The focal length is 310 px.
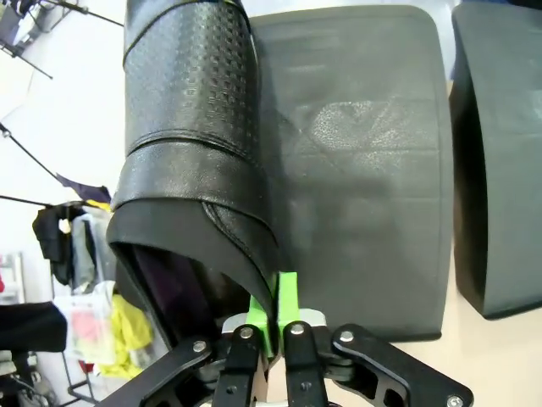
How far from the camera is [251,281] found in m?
0.115

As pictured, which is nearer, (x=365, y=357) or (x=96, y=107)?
(x=365, y=357)

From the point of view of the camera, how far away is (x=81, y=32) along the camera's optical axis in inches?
67.68

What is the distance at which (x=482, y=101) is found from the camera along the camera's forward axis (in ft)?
0.575

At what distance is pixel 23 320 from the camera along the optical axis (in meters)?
0.952

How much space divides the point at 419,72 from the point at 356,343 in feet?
0.589

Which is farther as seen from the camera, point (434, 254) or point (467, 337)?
point (467, 337)

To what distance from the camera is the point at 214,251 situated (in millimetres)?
109

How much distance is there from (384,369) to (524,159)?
0.197 meters

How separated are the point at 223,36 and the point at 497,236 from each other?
8.90 inches

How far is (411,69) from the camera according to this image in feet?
0.601

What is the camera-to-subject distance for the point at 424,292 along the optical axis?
0.663 feet

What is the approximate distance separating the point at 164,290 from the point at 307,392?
82 millimetres

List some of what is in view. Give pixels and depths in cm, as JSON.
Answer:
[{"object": "black glossy shoe", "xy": [196, 153], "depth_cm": 11.9}]

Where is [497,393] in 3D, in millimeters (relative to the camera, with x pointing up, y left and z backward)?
(-204, -249, -226)

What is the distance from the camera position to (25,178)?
1760mm

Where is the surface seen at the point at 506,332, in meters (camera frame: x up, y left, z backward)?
(-0.130, -0.246, -0.234)

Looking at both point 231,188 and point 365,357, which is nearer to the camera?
point 365,357
